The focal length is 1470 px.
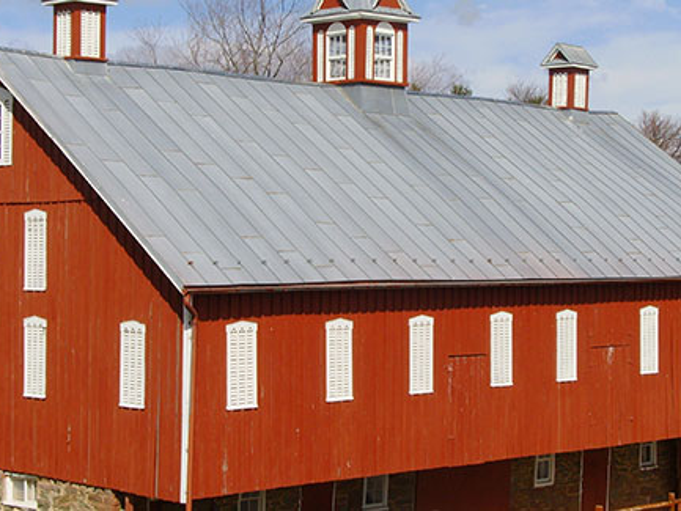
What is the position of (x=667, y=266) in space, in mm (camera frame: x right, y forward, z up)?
(6955, 31256, -234)

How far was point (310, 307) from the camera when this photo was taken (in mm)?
24745

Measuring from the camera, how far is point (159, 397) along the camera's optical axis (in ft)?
77.4

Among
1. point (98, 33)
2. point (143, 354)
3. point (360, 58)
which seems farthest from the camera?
point (360, 58)

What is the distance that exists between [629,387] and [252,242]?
1025 centimetres

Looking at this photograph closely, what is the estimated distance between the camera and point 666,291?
103ft

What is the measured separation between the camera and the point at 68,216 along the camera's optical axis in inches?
993

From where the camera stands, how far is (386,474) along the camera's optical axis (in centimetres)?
2637

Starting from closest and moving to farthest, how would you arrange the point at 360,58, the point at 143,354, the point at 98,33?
the point at 143,354
the point at 98,33
the point at 360,58

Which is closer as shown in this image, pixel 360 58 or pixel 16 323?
pixel 16 323

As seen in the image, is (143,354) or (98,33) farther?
(98,33)

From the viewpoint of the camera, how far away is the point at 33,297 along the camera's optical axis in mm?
25849

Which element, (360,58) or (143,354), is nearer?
(143,354)

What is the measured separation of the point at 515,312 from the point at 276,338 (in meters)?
6.13

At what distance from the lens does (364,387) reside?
84.3 ft

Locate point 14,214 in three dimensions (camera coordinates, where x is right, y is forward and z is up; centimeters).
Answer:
(-586, 2628, 74)

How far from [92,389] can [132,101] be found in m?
6.02

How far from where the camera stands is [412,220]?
28.2 meters

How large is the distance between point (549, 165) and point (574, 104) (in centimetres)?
486

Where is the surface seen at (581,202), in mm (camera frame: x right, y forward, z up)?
(5351, 32672, 1189)

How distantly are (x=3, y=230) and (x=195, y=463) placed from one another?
625cm

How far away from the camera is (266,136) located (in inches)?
1140

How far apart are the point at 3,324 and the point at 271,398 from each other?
5.47 m
